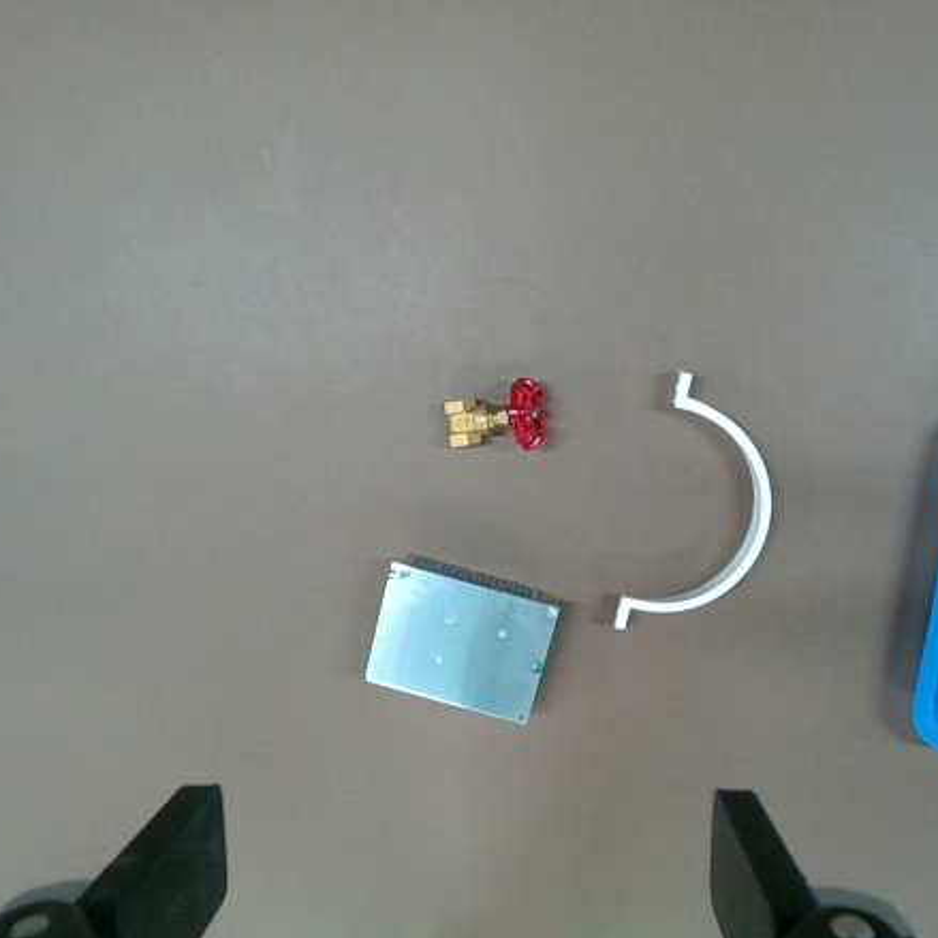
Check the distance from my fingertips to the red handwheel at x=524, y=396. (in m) ~0.448 metres
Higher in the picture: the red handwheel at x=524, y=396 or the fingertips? the red handwheel at x=524, y=396
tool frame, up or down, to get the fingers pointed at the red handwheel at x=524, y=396 up
